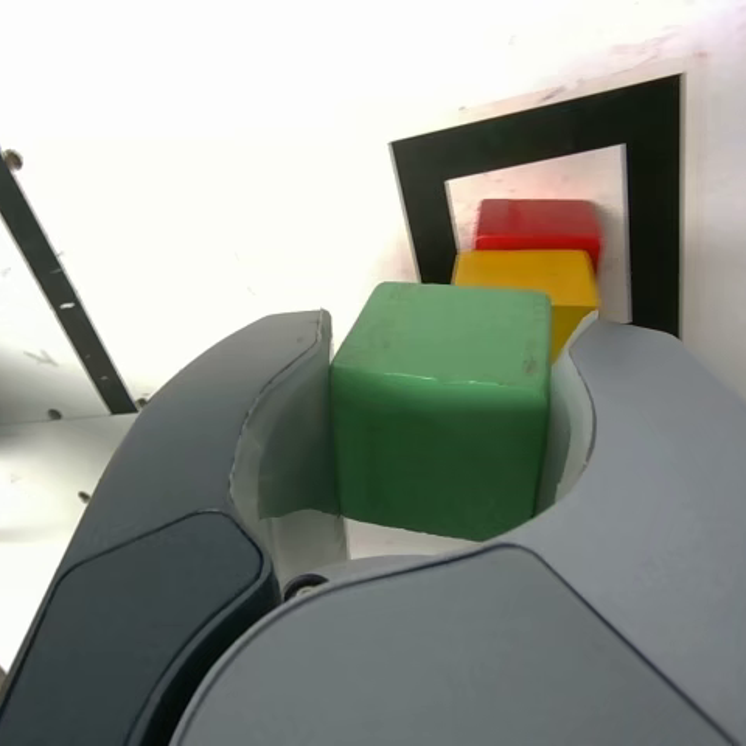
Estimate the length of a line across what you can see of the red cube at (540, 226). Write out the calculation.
Physical size ≈ 4.3 cm
Edges: (477, 216), (604, 237)
Size in the image = sqrt((604 - 477)^2 + (237 - 216)^2) = 129 px
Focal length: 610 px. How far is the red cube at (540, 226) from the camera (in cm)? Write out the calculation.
Distance from the camera = focal length * physical size / size in the image = 610 * 4.3 / 129 = 20.3 cm
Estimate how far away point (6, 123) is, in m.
0.261
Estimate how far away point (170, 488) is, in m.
0.078
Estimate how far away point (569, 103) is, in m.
0.204
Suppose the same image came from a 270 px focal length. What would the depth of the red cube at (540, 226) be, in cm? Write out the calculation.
Distance from the camera = focal length * physical size / size in the image = 270 * 4.3 / 129 = 9.0 cm
